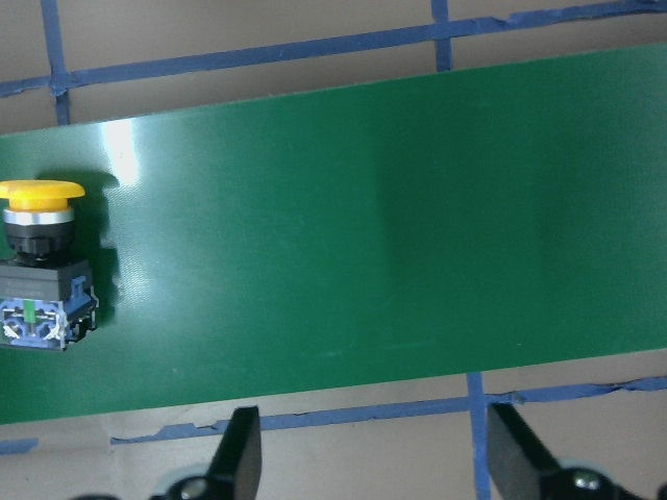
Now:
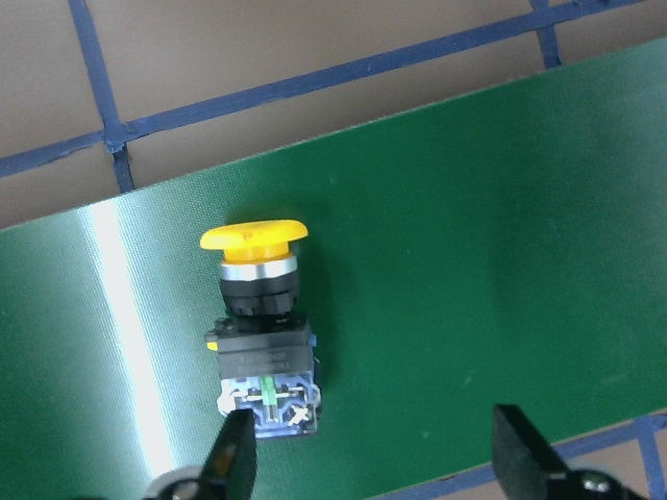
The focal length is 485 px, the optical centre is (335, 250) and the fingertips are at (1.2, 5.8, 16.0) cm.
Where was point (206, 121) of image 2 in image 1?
[137, 80]
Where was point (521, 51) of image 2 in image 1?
[418, 58]
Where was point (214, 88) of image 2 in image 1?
[146, 53]
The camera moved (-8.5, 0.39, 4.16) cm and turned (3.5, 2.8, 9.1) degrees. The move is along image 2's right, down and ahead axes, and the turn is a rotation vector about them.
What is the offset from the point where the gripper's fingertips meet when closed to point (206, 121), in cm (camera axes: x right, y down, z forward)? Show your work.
Match in image 1: (137, 80)
Lens distortion: small
With the camera's turn undone = (137, 80) rotated by (-3.5, -2.8, -9.1) degrees = (90, 144)
Disparity in x = 90 − 206 = -116 px
Pixels from centre = 90 − 335 = -245 px
Depth = (focal length × move right − pixels from centre × move ahead) / disparity = (485 × (-8.5) − (-245) × 4.16) / (-116) = (-4122.5 − (-1019.2)) / (-116) = -3103.3 / (-116) = 26.8 cm
Right of the camera = (x − centre x) × depth / focal length = (206 − 335) × 26.8 / 485 = -7.1 cm
Down from the camera = (y − centre y) × depth / focal length = (121 − 250) × 26.8 / 485 = -7.1 cm
Offset = (right, down, depth) − fingertips = (-7.1, -7.1, 26.8) − (1.2, 5.8, 16.0) = (-8.3, -12.9, 10.8) cm
If I closed now, would that point be between the fingertips? no
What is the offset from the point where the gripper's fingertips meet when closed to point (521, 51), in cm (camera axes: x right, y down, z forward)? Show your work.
Match in image 1: (418, 58)
Lens distortion: small
With the camera's turn undone = (418, 58) rotated by (-3.5, -2.8, -9.1) degrees = (364, 84)
Disparity in x = 364 − 521 = -157 px
Pixels from centre = 364 − 335 = 29 px
Depth = (focal length × move right − pixels from centre × move ahead) / disparity = (485 × (-8.5) − 29 × 4.16) / (-157) = (-4122.5 − 120.64) / (-157) = -4243.14 / (-157) = 27.0 cm
Right of the camera = (x − centre x) × depth / focal length = (521 − 335) × 27.0 / 485 = 10.4 cm
Down from the camera = (y − centre y) × depth / focal length = (51 − 250) × 27.0 / 485 = -11.1 cm
Offset = (right, down, depth) − fingertips = (10.4, -11.1, 27.0) − (1.2, 5.8, 16.0) = (9.2, -16.9, 11.0) cm
If I closed now, would that point be between the fingertips? no
